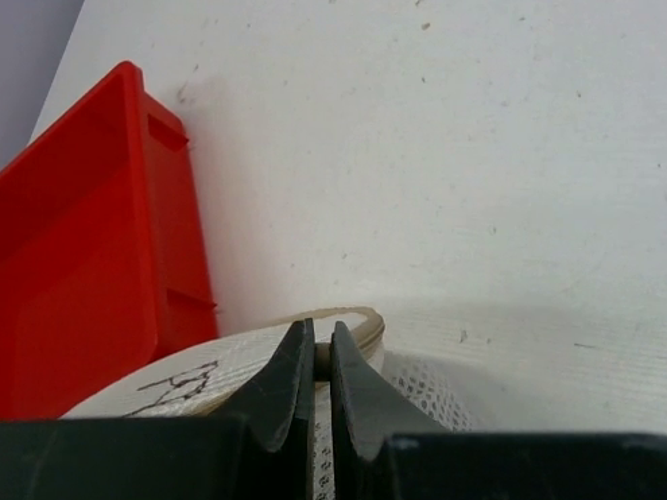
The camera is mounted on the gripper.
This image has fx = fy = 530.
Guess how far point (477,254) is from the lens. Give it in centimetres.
approx. 31.5 centimetres
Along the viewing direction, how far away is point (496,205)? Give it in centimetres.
approx. 31.9 centimetres
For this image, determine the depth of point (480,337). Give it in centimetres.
approx. 29.7 centimetres
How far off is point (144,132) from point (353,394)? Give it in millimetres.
approx. 377 millimetres
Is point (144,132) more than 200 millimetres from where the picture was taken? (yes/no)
yes
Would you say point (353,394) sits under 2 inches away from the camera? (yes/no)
no
